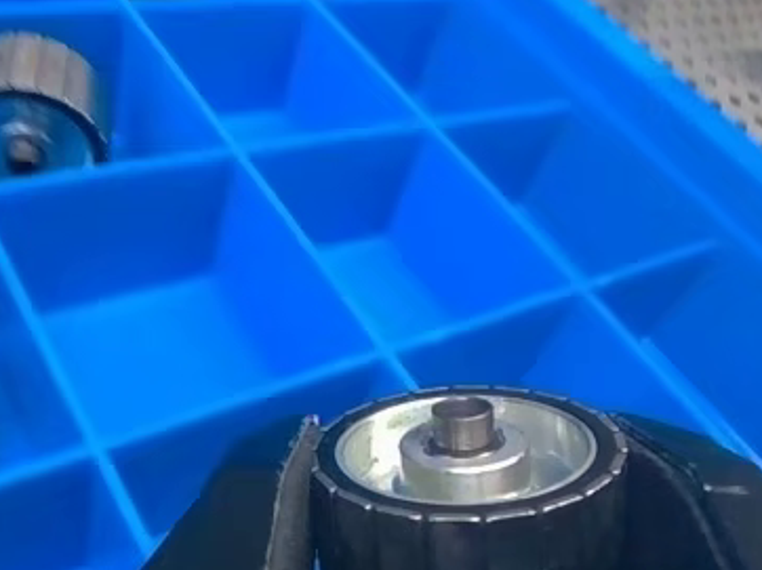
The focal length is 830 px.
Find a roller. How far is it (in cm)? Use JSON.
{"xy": [466, 531], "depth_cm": 7.5}
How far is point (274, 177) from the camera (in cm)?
17.9
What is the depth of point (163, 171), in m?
0.162
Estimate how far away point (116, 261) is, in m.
0.171
